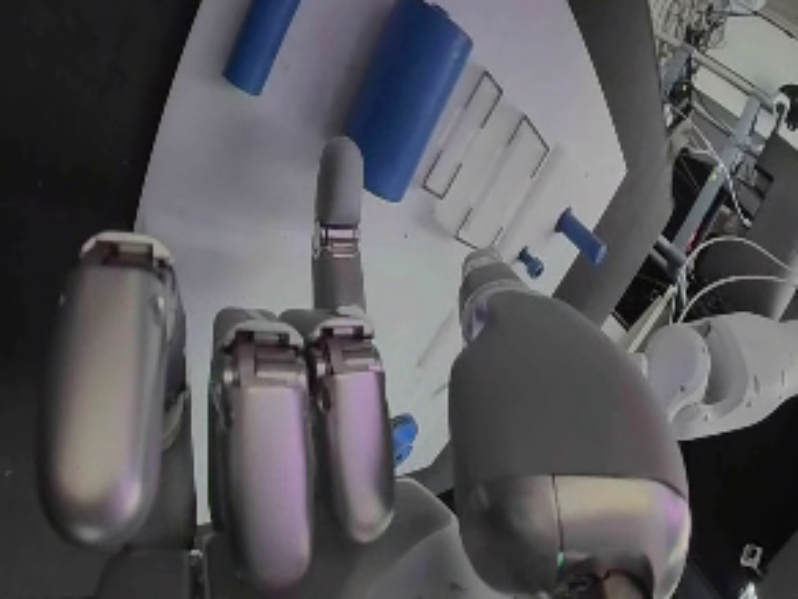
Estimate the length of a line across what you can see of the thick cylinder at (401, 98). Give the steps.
Real span ≈ 3.1 cm
Edges: (362, 81), (442, 116)
Span in pixels = √((442 - 362)² + (116 - 81)²) = 87 px
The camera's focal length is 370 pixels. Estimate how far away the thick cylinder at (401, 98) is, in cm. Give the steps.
Distance from the camera = focal length · real span / span in pixels = 370 · 3.1 / 87 = 13.2 cm
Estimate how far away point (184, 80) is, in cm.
10.4
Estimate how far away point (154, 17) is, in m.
0.092
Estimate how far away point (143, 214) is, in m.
0.117
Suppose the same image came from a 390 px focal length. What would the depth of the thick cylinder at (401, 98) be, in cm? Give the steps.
Distance from the camera = focal length · real span / span in pixels = 390 · 3.1 / 87 = 13.9 cm
